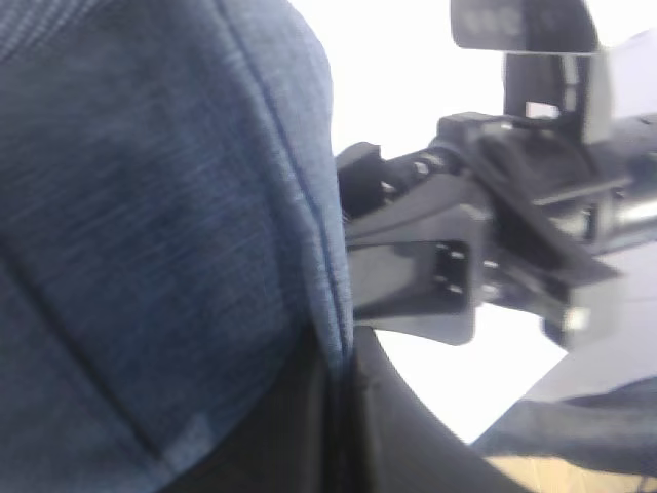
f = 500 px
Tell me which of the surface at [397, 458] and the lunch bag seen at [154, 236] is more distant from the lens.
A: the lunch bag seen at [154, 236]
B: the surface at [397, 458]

A: the lunch bag seen at [154, 236]

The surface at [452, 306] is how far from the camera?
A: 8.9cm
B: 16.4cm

B: 16.4cm

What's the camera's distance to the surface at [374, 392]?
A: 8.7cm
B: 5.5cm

A: 8.7cm

